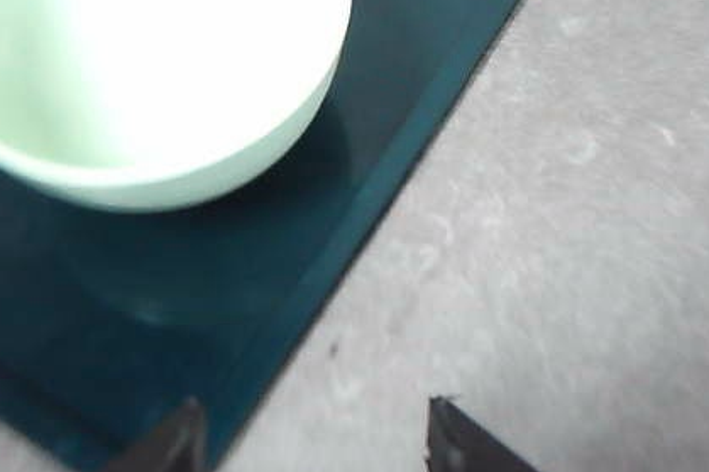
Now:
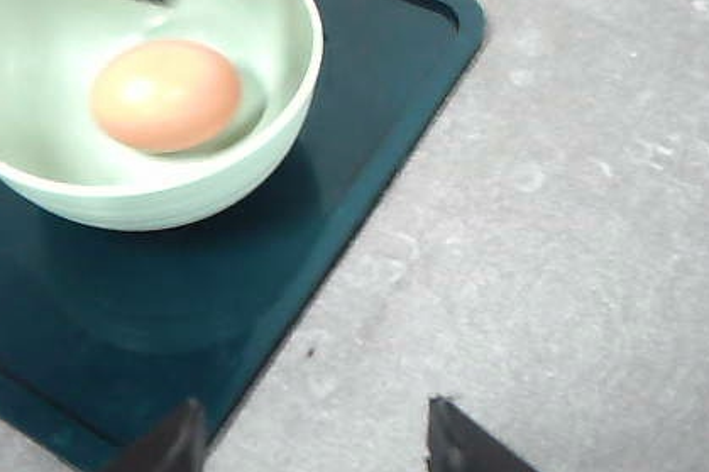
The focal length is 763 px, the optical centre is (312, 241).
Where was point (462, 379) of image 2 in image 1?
[500, 381]
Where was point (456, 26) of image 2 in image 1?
out of view
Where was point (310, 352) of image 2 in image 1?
[333, 350]
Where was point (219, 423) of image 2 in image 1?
[236, 428]
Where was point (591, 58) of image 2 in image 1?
[654, 1]
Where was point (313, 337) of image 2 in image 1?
[337, 333]
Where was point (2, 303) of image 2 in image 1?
[2, 293]
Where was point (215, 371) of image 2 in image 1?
[231, 371]
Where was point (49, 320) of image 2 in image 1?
[53, 312]
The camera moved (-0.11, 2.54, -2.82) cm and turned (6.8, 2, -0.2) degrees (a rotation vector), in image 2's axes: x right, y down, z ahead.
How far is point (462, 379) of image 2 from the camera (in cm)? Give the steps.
Match in image 1: (500, 381)
Lens distortion: small
With the camera's turn undone = (500, 381) rotated by (-6.8, -2, 0.2) degrees = (476, 476)
Disparity in y = 476 - 379 = 97 px
Pixels from centre = 476 - 241 = 235 px
Depth = (focal length * move down - pixels from centre * move ahead) / disparity = (763 * 2.54 - 235 * (-2.82)) / 97 = (1938.02 - (-662.7)) / 97 = 2600.72 / 97 = 26.8 cm
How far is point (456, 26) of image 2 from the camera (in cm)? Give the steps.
Match in image 1: out of view, so can't triangulate
Depth ~ 35.4 cm
